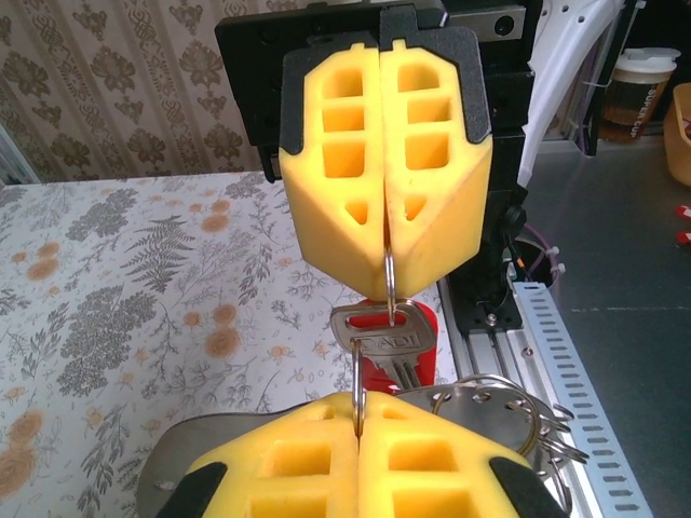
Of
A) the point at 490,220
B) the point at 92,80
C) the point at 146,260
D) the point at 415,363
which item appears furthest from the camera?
the point at 92,80

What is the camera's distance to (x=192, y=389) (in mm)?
439

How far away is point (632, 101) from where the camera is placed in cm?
67.2

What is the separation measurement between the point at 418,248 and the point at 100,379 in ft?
1.57

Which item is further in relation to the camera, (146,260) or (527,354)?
(146,260)

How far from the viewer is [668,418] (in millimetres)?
396

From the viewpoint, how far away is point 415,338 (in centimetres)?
10.5

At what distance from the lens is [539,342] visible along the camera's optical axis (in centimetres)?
45.9

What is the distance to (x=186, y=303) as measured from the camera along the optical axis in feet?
1.71

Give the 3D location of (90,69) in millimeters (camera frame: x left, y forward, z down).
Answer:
(410, 659, -301)

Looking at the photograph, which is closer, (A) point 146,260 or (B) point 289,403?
(B) point 289,403

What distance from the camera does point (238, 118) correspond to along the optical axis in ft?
2.37

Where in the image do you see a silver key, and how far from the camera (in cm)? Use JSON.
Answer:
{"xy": [378, 343], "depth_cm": 10.8}

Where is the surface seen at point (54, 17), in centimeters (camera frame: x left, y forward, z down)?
(42.9, 60.6, -35.2)

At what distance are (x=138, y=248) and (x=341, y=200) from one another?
586 mm

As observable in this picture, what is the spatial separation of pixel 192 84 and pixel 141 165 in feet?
0.67

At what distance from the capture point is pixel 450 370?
0.44 metres

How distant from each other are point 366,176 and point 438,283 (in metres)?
0.45
